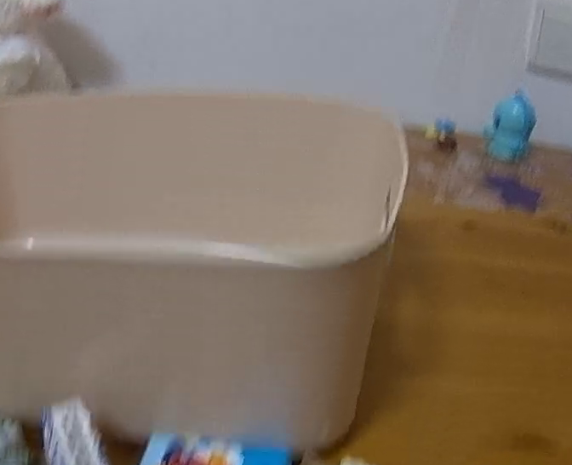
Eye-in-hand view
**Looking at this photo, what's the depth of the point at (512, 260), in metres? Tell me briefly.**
In camera coordinates, the point at (512, 260) has a depth of 0.467 m.

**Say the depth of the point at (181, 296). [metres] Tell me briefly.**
The estimated depth of the point at (181, 296) from the camera is 0.233 m.

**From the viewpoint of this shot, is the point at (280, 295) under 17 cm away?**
No.

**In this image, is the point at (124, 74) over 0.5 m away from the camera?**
Yes.

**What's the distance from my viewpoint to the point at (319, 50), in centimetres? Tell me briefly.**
The distance between the lens and the point at (319, 50) is 69.8 cm.

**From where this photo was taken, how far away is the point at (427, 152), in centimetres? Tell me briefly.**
Along the camera's viewing axis, the point at (427, 152) is 65.3 cm out.

